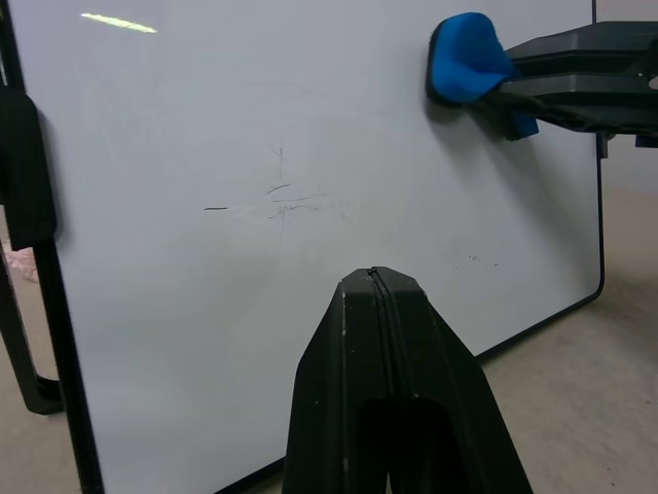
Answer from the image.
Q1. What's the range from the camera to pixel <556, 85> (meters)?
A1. 0.16

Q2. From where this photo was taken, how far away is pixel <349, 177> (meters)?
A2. 0.15

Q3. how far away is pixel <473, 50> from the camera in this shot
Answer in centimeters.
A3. 16

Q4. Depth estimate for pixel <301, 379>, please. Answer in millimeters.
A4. 70

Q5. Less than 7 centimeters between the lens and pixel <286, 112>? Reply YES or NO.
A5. NO.

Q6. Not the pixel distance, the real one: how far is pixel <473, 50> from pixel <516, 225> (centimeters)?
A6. 9

